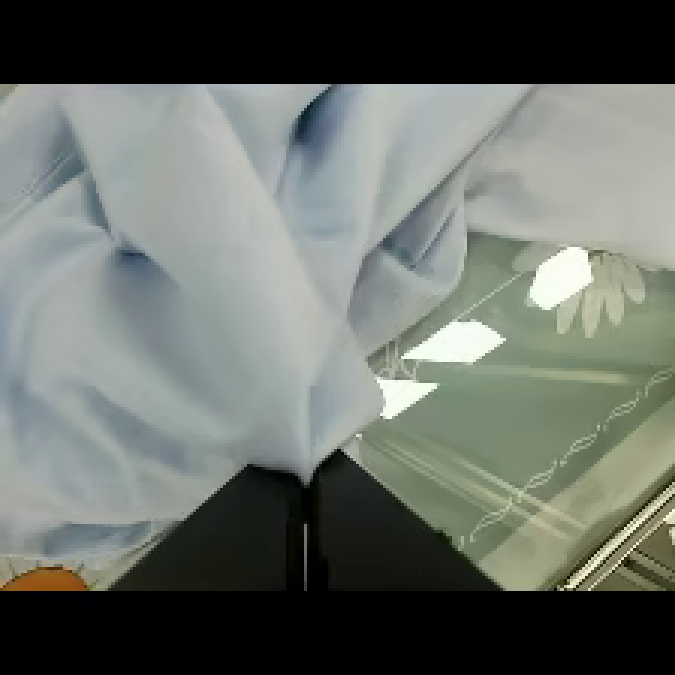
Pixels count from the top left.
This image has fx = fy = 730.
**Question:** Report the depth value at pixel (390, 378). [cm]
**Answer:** 32.5 centimeters.

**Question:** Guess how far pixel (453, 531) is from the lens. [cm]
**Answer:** 36.4 centimeters.

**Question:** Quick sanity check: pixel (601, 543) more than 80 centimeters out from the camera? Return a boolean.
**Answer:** False

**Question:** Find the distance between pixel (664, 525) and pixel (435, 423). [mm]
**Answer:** 208 millimeters.

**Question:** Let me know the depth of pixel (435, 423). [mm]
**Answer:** 343 millimeters.

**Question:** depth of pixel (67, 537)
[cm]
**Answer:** 25.9 centimeters.

